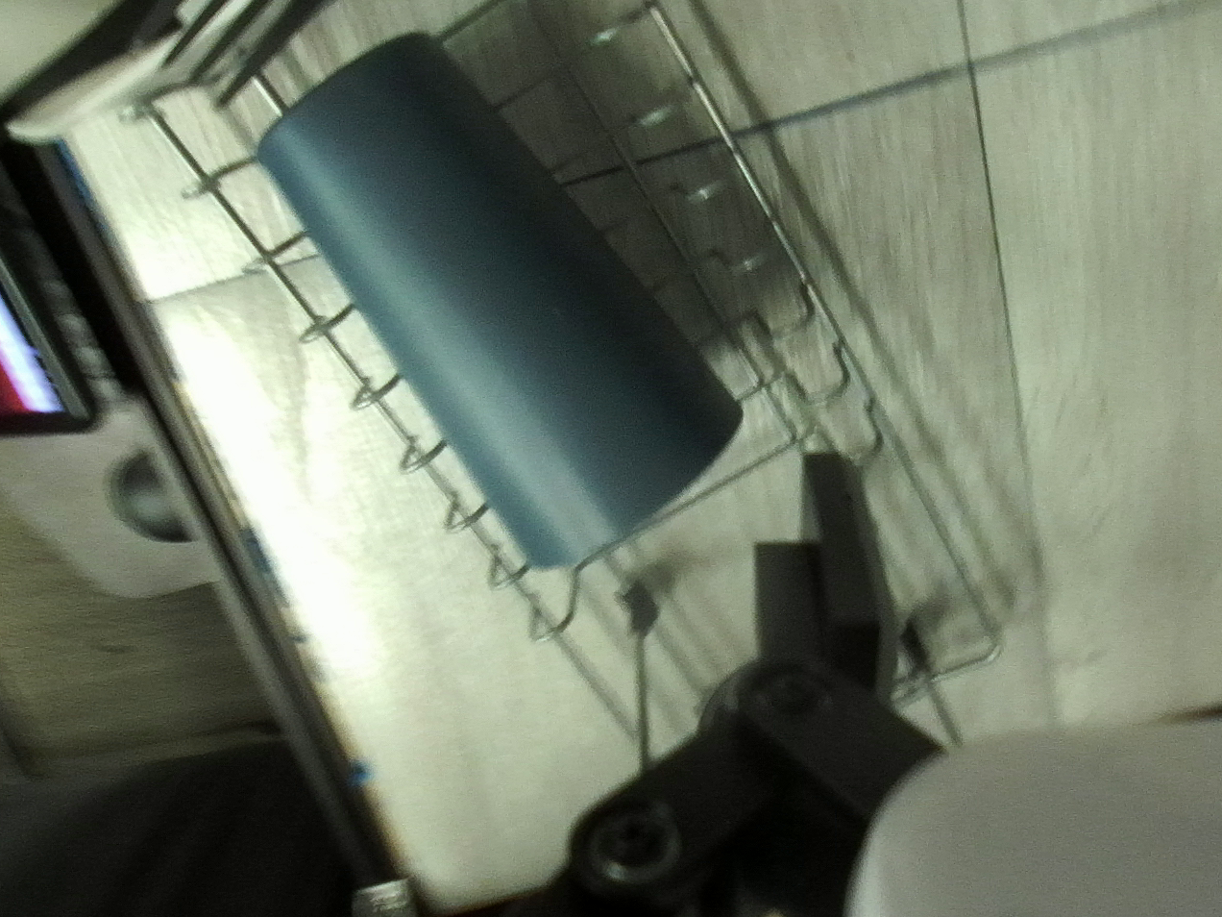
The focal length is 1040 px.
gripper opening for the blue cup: 7.2 centimeters
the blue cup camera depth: 29.6 centimeters
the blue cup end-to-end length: 15.0 centimeters
